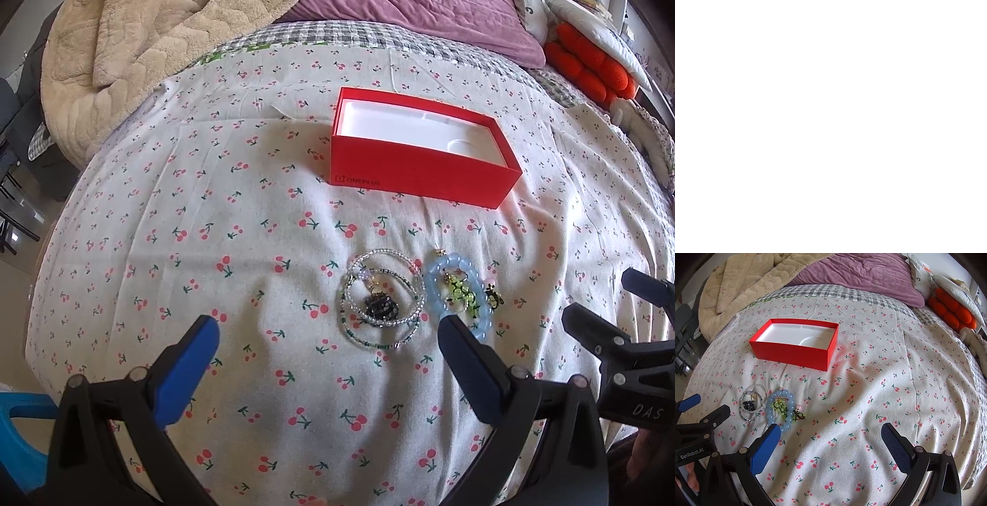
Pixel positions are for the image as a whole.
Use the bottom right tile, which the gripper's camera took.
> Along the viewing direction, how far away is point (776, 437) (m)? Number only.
0.095
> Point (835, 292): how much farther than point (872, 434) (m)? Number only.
0.179
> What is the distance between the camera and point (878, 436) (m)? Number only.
0.175
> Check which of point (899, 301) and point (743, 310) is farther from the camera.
point (899, 301)
